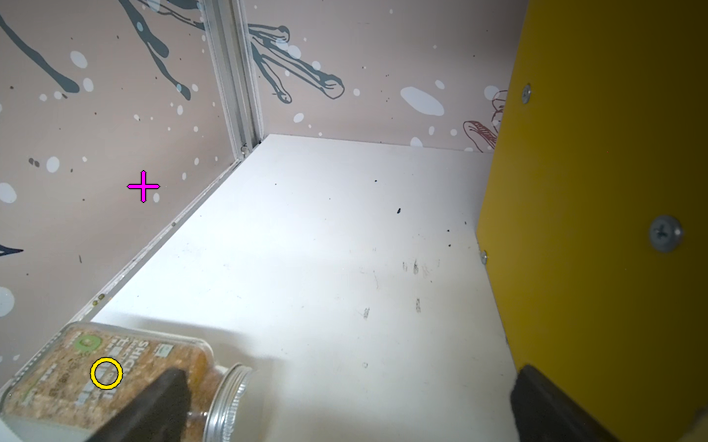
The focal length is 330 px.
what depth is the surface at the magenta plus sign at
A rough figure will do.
approximately 0.37 meters
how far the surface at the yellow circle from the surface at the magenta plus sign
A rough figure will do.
approximately 0.26 meters
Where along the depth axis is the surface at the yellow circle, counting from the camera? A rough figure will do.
approximately 0.17 meters
